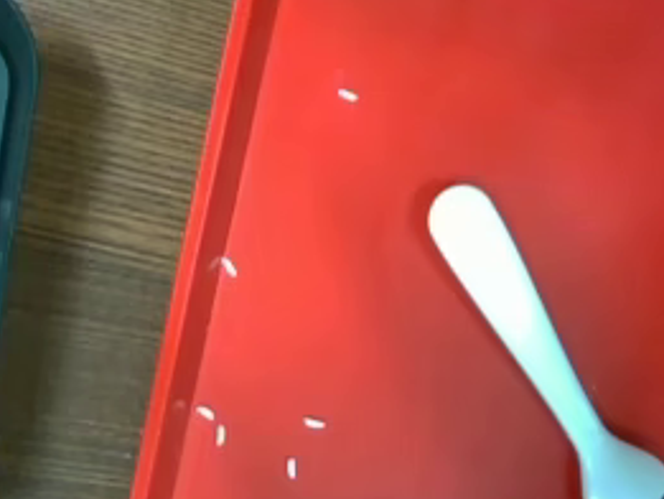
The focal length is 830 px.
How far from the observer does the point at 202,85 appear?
24.8cm

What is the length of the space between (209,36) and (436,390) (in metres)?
0.135

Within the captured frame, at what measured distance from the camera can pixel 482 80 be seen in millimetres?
270

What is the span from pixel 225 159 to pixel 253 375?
0.224ft

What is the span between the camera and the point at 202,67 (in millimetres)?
247

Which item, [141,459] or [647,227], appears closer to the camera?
[141,459]

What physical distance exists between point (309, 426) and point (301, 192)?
7.5 centimetres

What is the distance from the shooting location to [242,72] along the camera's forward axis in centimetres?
24.5

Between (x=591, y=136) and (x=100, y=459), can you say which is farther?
(x=591, y=136)

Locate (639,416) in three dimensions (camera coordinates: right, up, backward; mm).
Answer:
(107, -59, -302)

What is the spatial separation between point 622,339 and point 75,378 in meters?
0.185

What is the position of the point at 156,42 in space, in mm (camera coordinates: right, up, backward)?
(-53, 62, -242)

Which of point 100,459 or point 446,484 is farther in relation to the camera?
point 446,484

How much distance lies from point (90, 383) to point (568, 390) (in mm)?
159

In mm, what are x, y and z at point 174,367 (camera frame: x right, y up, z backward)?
(-48, -36, -248)

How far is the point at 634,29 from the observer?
0.929 ft

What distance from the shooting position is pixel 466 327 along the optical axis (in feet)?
0.914

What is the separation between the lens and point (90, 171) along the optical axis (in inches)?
9.48

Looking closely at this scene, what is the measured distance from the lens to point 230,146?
0.247 meters

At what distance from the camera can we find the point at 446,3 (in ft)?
0.864

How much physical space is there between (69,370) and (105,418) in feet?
0.062
